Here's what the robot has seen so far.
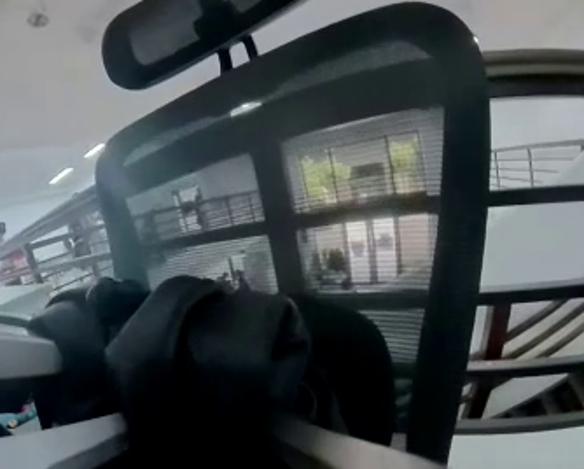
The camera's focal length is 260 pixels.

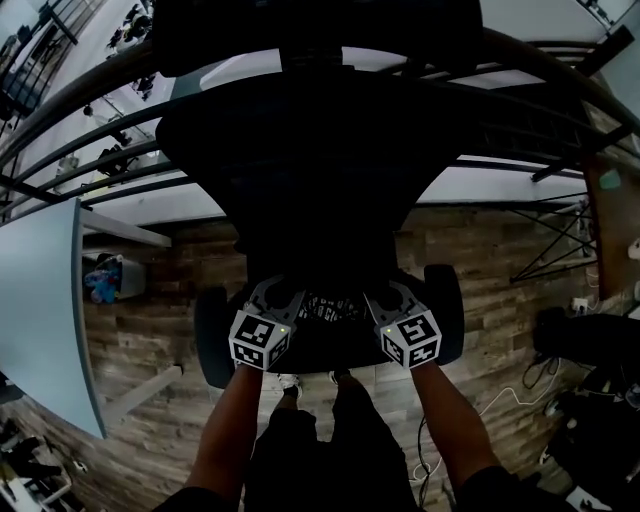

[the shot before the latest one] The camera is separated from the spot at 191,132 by 0.344 m.
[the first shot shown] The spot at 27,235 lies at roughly 0.897 m from the camera.
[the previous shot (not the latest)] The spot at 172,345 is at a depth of 0.081 m.
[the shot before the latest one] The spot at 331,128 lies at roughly 0.305 m from the camera.
